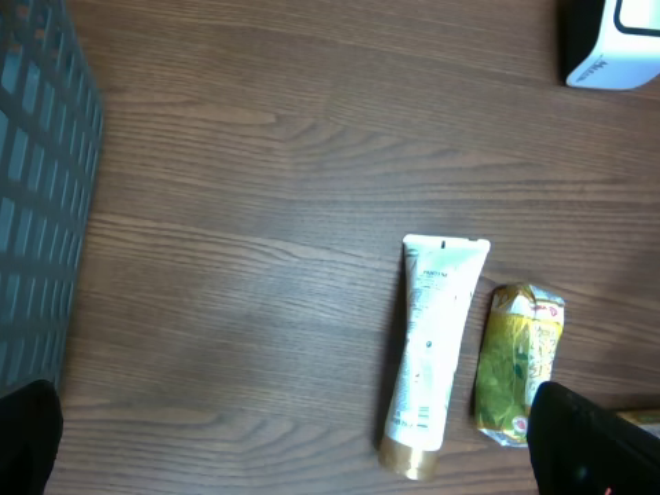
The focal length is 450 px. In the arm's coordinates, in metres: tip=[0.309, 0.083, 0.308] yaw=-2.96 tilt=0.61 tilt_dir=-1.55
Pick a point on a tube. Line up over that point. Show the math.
Tube: pixel (443, 259)
Spot straight below the gripper: (247, 334)
Gap right in the image: about 0.170 m
Gap up in the image: about 0.068 m
Image right, in the arm's axes = (cos(yaw), sin(yaw)) = (cos(-2.96), sin(-2.96)) = (-0.984, -0.181)
Image up, in the arm's axes = (-sin(yaw), cos(yaw)) = (0.181, -0.984)
Move = gap right * image right + gap up * image up = 0.170 * (-0.984, -0.181) + 0.068 * (0.181, -0.984) = (-0.155, -0.098) m
New position = tip + move = (0.309, 0.083) + (-0.155, -0.098) = (0.154, -0.015) m
Distance to move = sqrt((-0.155)^2 + (-0.098)^2) = 0.183 m
Lined up to begin with (within 0.02 m)? 0.183 >= 0.02, so no
